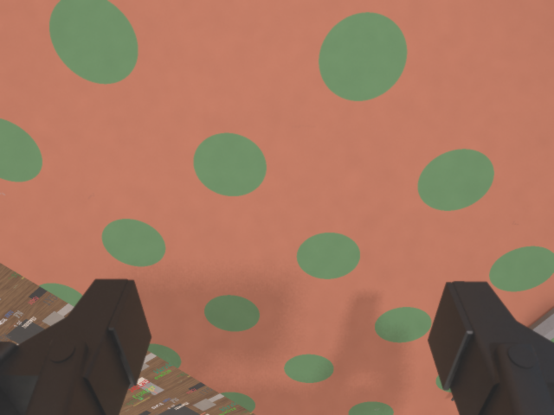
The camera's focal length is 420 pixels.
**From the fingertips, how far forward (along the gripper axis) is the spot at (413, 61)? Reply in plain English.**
5.0 cm forward.

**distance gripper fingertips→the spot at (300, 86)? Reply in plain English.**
Something like 6.3 cm.

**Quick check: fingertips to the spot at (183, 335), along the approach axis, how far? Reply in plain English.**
About 5.1 cm, forward only.

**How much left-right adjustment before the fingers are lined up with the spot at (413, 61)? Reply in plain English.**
It's 3.4 cm to the right.

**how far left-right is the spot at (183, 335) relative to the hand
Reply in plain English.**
Just about 4.7 cm to the left.

